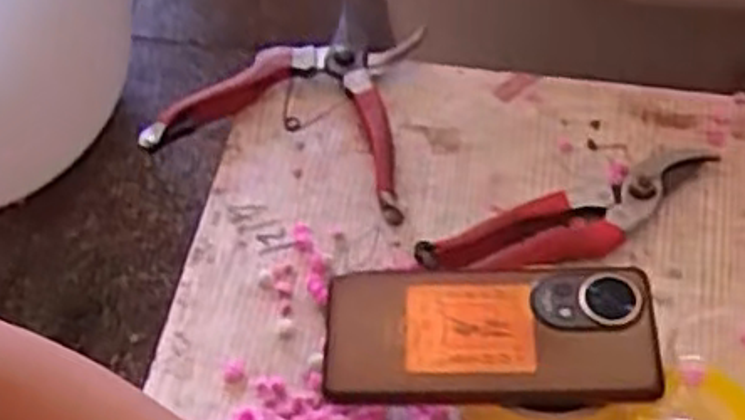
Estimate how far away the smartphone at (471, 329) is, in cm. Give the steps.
Opposite edges: (323, 342), (660, 344)
Real size parallel to the image plane ≈ 16.5 cm
Size in the image = √((660 − 323)² + (344 − 342)²) = 337 px
Focal length ≈ 1010 px
Depth = focal length × real size ÷ size in the image = 1010 × 16.5 ÷ 337 = 49.5 cm
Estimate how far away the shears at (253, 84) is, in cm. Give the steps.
Opposite edges: (137, 139), (404, 218)
Real size parallel to the image plane ≈ 17.6 cm
Size in the image = √((404 − 137)² + (218 − 139)²) = 278 px
Depth = focal length × real size ÷ size in the image = 1010 × 17.6 ÷ 278 = 63.9 cm
